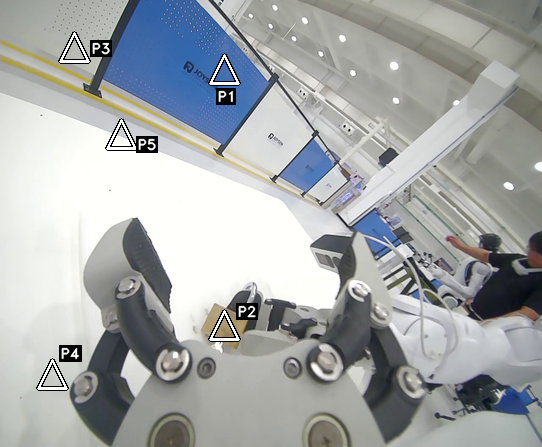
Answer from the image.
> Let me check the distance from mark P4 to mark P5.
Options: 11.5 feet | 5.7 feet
5.7 feet
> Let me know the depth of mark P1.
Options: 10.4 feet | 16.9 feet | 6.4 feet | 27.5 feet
6.4 feet
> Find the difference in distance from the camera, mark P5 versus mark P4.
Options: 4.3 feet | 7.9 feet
4.3 feet
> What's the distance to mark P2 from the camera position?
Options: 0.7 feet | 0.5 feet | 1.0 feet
0.7 feet
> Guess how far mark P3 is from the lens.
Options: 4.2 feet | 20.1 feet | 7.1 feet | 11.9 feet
4.2 feet
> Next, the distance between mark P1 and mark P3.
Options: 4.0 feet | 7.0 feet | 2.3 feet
4.0 feet
